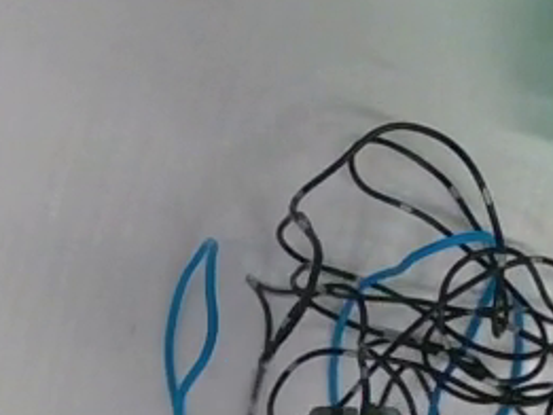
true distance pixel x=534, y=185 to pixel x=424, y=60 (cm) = 4
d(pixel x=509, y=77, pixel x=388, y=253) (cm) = 5
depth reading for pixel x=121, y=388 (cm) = 21
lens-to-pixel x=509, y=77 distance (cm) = 20
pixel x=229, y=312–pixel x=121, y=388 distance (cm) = 3
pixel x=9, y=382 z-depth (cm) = 21
